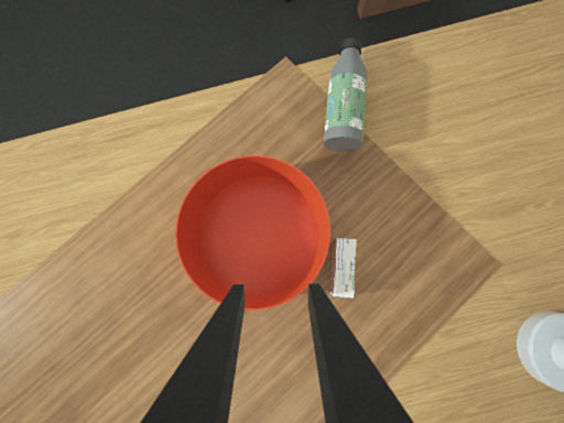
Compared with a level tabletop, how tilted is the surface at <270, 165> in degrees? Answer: 87°
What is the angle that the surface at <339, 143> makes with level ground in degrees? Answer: 90°
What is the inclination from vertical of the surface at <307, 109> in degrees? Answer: 90°
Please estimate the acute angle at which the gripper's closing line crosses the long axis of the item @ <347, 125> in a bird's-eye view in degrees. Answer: 83°
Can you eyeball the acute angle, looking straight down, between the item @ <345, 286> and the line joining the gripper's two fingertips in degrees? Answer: 85°
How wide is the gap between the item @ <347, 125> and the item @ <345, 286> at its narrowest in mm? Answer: 124 mm
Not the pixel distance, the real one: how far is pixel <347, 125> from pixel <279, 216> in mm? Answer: 147 mm
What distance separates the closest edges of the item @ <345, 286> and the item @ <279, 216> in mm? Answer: 15 mm
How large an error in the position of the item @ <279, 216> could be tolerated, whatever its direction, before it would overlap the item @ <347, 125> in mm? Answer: 64 mm
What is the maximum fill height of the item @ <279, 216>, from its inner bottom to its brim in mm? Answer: 68 mm
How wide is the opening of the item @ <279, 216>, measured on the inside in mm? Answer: 171 mm
